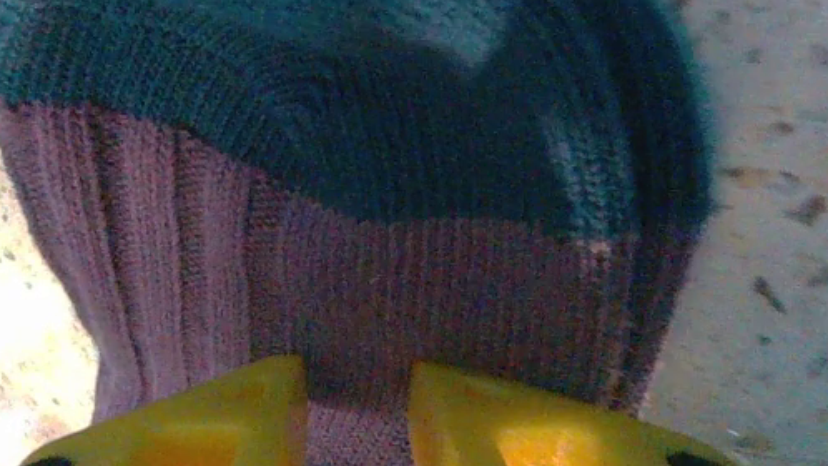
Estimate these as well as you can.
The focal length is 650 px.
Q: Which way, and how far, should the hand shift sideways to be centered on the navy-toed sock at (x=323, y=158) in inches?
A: 0.2 inches left
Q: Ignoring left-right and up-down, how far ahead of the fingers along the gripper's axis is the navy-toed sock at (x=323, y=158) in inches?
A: 0.3 inches
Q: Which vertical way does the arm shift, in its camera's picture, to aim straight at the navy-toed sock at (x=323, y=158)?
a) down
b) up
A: b
